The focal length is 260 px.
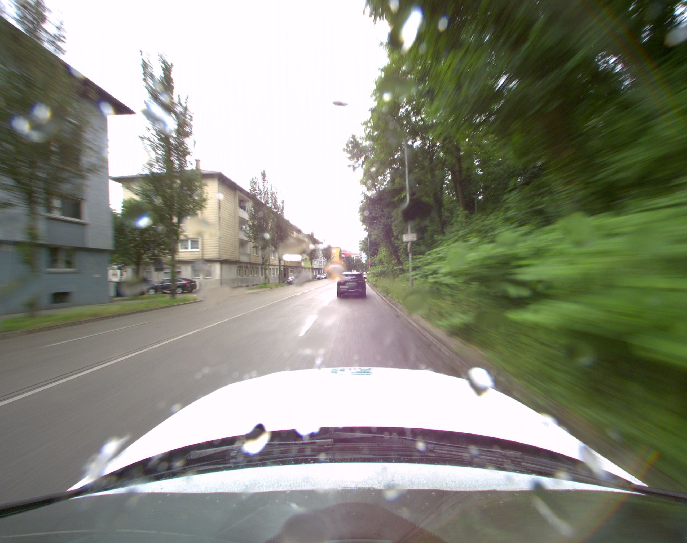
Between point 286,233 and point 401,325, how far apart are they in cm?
3490

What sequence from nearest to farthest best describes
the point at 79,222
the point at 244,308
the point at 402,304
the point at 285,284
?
the point at 402,304, the point at 244,308, the point at 79,222, the point at 285,284

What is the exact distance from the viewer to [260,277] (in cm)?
4094

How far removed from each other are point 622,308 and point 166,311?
15404 millimetres

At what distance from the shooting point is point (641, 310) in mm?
1646

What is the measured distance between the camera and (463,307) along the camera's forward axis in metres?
5.76

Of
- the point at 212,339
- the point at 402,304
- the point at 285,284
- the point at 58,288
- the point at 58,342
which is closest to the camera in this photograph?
the point at 212,339

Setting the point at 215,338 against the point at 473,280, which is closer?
the point at 473,280

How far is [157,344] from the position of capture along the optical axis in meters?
5.99

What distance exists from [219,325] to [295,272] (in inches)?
2175

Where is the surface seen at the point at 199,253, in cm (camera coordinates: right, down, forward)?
(-1660, -183, 2874)

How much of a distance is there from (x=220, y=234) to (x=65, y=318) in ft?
67.6

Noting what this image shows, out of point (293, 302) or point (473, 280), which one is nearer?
point (473, 280)

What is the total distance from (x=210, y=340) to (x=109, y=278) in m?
15.4

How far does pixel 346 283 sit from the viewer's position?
1502 centimetres

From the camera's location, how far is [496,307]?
4363 millimetres

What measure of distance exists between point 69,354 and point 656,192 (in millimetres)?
11769

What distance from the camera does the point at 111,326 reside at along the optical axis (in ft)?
28.9

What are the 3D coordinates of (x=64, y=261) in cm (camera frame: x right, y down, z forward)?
(-1521, -45, 1376)

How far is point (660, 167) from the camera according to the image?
428 cm

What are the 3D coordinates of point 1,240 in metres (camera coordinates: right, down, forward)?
(-14.95, -1.26, 11.08)

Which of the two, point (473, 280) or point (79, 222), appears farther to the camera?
point (79, 222)

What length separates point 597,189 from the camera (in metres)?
5.92
